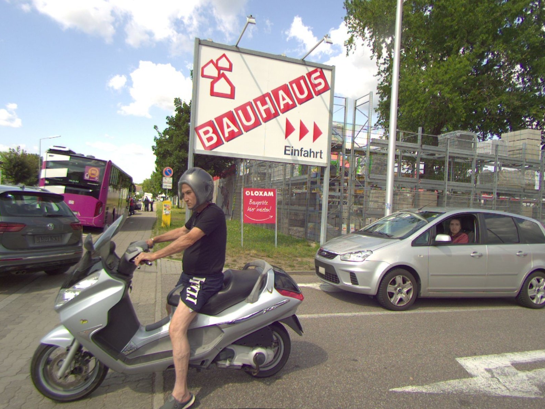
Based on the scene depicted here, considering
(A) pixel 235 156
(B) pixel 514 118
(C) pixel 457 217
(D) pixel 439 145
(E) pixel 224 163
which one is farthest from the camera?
(E) pixel 224 163

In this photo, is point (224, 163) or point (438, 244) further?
point (224, 163)

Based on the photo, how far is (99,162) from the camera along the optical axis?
13646 mm

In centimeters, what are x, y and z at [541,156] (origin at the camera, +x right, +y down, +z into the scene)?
(1318, -225, 1716)

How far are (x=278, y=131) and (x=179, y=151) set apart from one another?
13605 mm

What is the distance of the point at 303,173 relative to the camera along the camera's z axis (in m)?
13.6

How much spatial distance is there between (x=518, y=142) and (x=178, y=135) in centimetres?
1841

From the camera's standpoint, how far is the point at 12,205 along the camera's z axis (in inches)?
199

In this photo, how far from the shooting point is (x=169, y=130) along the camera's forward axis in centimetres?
2293

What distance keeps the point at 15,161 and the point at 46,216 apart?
44.0 meters

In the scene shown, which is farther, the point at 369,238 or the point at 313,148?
the point at 313,148

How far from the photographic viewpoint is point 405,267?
5299 millimetres

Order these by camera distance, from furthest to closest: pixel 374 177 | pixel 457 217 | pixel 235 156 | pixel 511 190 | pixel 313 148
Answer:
pixel 511 190, pixel 374 177, pixel 313 148, pixel 235 156, pixel 457 217

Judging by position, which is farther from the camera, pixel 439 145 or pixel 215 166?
pixel 215 166

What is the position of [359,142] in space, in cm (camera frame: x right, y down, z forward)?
(296, -202, 1158)

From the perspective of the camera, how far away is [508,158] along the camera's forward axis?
14.8m

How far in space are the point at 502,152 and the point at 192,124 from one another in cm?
1324

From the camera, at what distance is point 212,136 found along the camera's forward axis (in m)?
9.08

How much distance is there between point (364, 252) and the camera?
213 inches

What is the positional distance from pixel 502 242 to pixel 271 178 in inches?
449

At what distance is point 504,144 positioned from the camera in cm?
1590

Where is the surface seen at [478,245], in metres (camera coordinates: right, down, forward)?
(3.29, 0.63, 5.54)

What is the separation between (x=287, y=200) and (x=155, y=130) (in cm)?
1464
